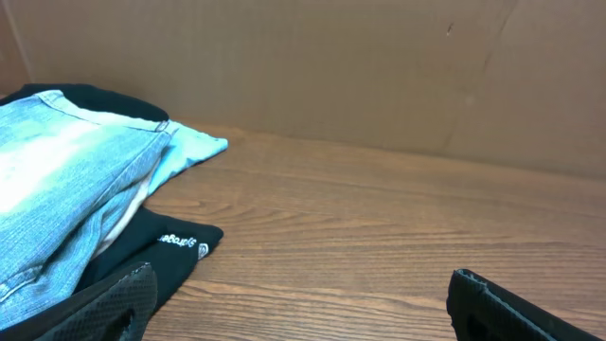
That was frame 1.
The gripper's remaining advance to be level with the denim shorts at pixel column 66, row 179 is eighteen centimetres.
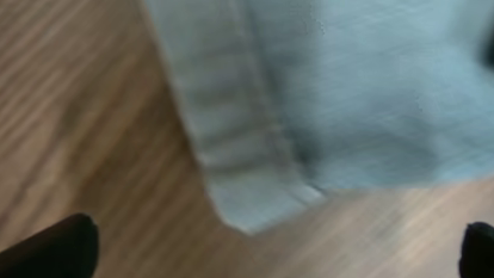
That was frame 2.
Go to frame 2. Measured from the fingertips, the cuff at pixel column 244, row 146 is eight centimetres away.
